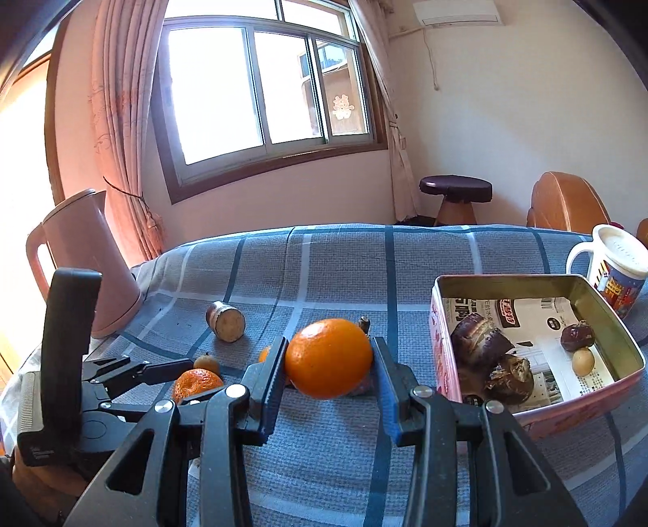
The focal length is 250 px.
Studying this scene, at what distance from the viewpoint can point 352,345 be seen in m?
0.10

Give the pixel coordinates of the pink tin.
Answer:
[608, 389]

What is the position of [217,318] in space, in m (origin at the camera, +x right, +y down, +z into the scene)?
(-0.113, 0.041, 0.238)

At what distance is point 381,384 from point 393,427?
2.3 centimetres

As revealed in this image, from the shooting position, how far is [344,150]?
1638mm

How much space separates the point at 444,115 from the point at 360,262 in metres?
2.31

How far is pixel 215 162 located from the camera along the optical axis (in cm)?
108.0

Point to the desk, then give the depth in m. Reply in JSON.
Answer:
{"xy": [344, 276], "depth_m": 0.293}

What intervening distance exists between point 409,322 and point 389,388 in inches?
6.81

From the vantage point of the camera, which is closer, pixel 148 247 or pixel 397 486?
pixel 397 486

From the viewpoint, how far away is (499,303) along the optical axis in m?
0.22

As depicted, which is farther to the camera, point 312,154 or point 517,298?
point 312,154

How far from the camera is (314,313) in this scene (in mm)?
273

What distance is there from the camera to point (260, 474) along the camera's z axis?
0.412 feet

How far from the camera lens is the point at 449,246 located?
0.878ft

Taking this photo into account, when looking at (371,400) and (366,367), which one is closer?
(366,367)

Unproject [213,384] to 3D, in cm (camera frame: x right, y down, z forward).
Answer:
(-8.7, 8.1, 16.4)

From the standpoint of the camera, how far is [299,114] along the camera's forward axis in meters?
1.40

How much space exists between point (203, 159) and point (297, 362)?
1.28 m
